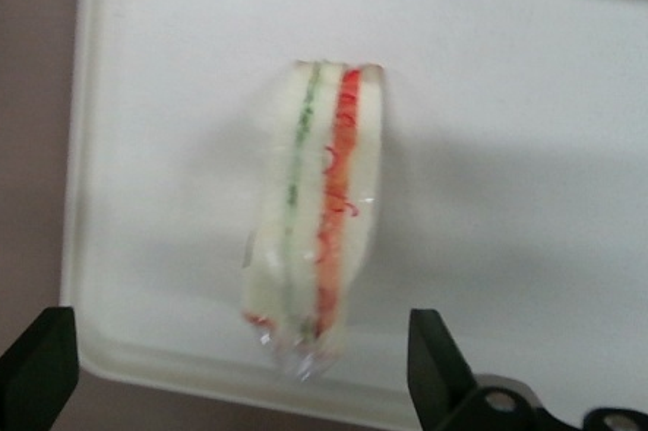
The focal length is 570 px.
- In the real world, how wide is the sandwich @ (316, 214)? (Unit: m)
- about 0.055 m
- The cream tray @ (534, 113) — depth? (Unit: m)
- about 0.298 m
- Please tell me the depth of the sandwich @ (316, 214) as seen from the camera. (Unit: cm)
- about 26.0 cm
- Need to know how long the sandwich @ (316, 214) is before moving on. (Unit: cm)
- about 15.5 cm
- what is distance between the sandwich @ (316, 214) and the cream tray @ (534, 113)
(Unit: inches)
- about 5.2 in
